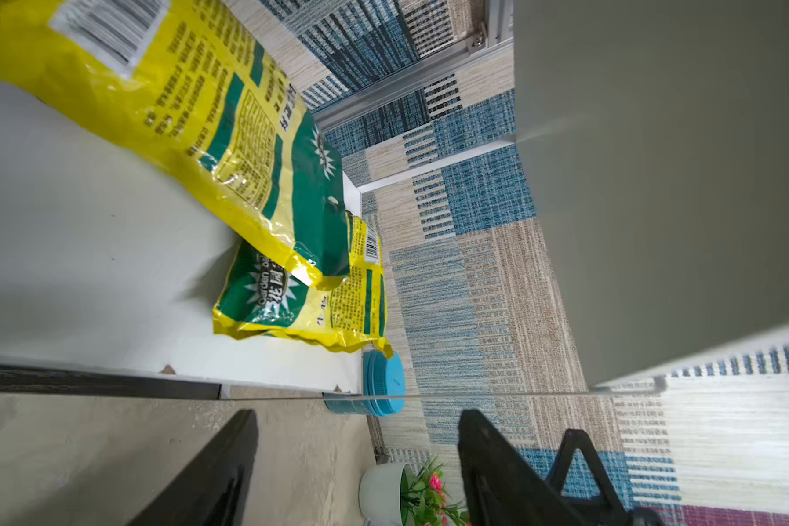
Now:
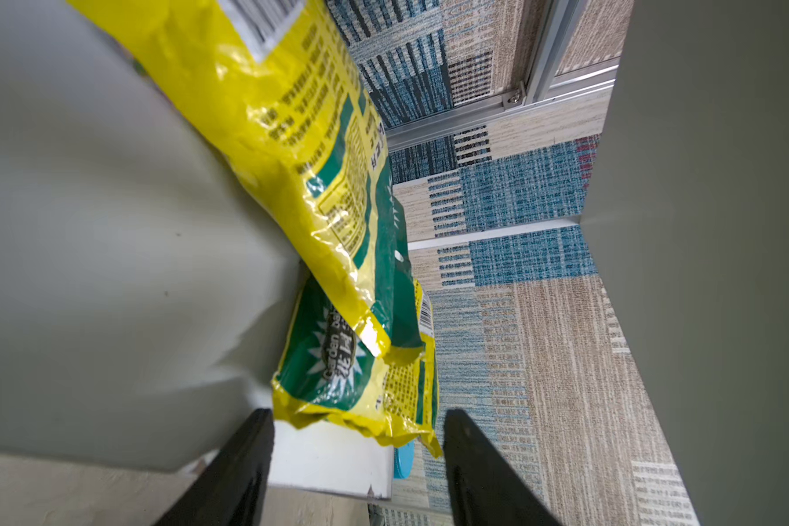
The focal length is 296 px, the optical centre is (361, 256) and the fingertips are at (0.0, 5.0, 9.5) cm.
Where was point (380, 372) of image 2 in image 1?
[317, 297]
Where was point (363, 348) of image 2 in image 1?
[294, 280]
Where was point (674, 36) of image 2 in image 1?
out of view
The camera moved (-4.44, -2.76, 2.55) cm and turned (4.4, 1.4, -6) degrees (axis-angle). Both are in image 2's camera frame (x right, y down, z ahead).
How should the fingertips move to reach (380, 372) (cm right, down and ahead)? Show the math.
Match in image 1: (317, 297)
Lens distortion: small
With the camera's turn undone = (317, 297) rotated by (-4.4, -1.4, 6) degrees = (304, 315)
Shift in x = 304 - 380 = -76 px
Pixels from centre = 304 - 361 = -57 px
Depth = (focal length × move right - pixels from centre × move ahead) / shift = (296 × (-4.44) - (-57) × 2.55) / (-76) = (-1314.24 - (-145.35)) / (-76) = -1168.89 / (-76) = 15.4 cm
Right of the camera ≈ 1.0 cm
Down from the camera ≈ 5.7 cm
From the fingertips = (right, down, depth) - fingertips = (1.0, 5.7, 15.4) - (0.0, 5.0, 9.5) = (1.0, 0.7, 5.9) cm
Is that point where the fingertips would close? no
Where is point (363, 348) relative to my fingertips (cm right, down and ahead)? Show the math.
Match in image 1: (294, 280)
Lens distortion: small
With the camera's turn undone = (294, 280) rotated by (-4.4, -1.4, 6) degrees = (282, 296)
Shift in x = 282 - 363 = -81 px
Pixels from centre = 282 - 361 = -79 px
Depth = (focal length × move right - pixels from centre × move ahead) / shift = (296 × (-4.44) - (-79) × 2.55) / (-81) = (-1314.24 - (-201.45)) / (-81) = -1112.79 / (-81) = 13.7 cm
Right of the camera ≈ 0.1 cm
Down from the camera ≈ 4.0 cm
From the fingertips = (right, down, depth) - fingertips = (0.1, 4.0, 13.7) - (0.0, 5.0, 9.5) = (0.1, -1.0, 4.2) cm
Is that point where the fingertips would close? no
